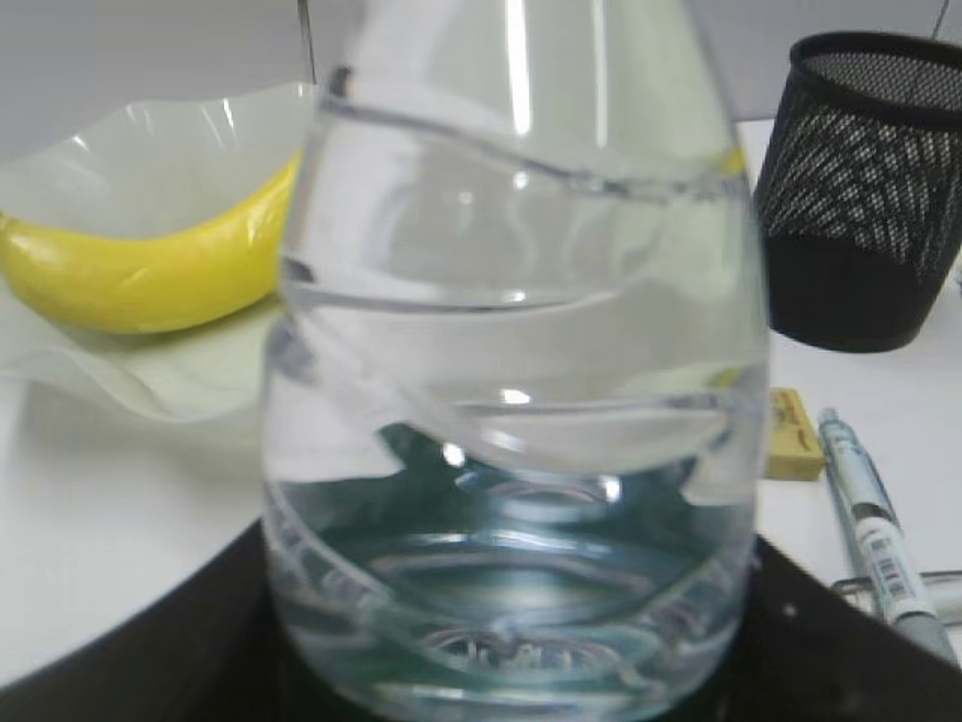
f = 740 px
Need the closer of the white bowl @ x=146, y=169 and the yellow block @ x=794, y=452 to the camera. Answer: The yellow block.
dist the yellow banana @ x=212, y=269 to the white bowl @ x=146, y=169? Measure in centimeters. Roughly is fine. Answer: About 8 centimeters.
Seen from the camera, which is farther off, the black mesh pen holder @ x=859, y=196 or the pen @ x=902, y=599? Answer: The black mesh pen holder.
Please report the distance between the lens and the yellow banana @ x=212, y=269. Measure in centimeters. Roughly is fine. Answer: About 28 centimeters.
